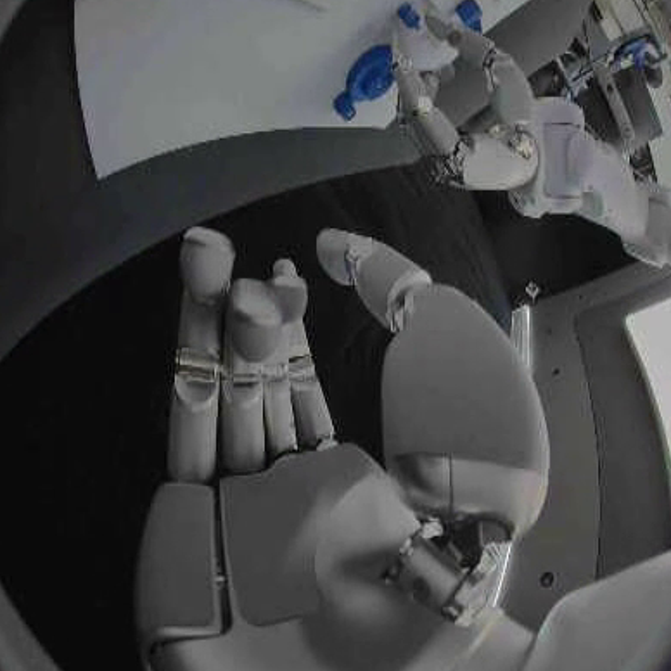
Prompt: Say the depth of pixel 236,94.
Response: It's roughly 12.2 cm from the lens.

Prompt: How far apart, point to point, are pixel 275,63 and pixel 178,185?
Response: About 13.1 cm.

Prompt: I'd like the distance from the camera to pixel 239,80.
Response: That's 11.3 cm.

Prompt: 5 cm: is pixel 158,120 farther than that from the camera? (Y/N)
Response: Y

